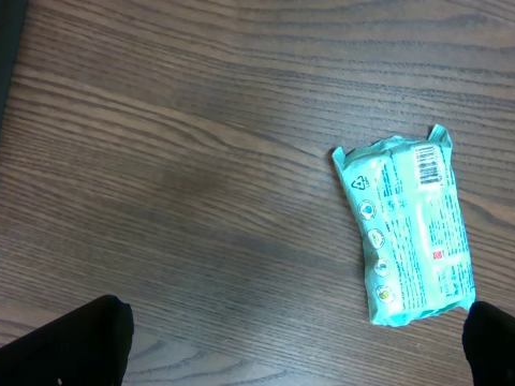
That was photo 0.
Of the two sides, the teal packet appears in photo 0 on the right.
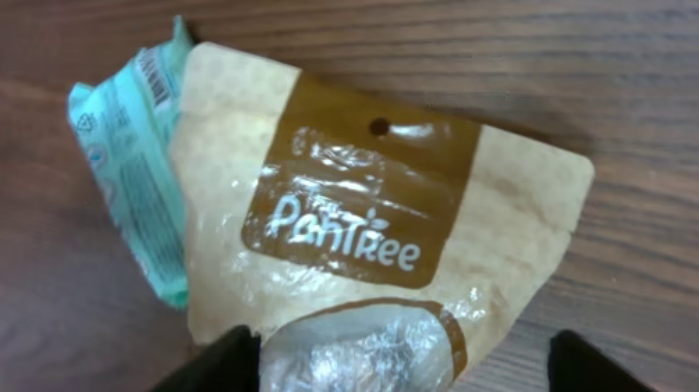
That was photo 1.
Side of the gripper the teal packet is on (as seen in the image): left
